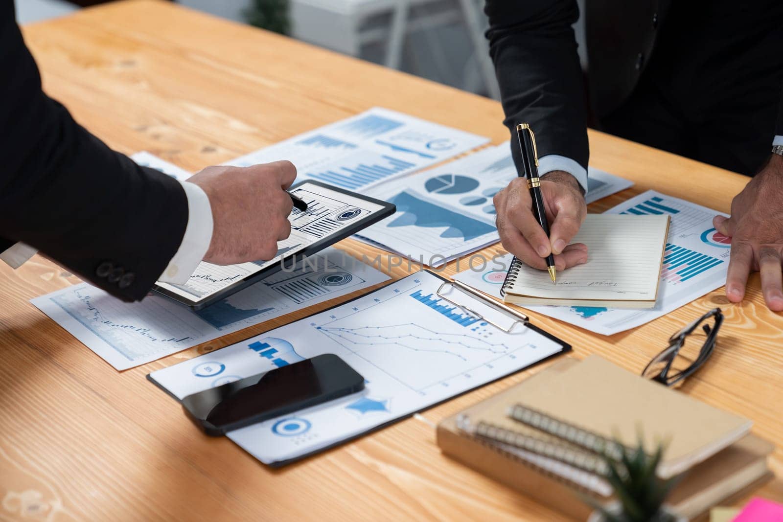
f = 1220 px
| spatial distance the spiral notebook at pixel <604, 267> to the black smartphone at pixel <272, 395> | 342 millimetres. |
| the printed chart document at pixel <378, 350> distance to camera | 1037 millimetres. |
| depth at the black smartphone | 980 millimetres. |
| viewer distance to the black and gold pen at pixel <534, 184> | 1154 millimetres. |
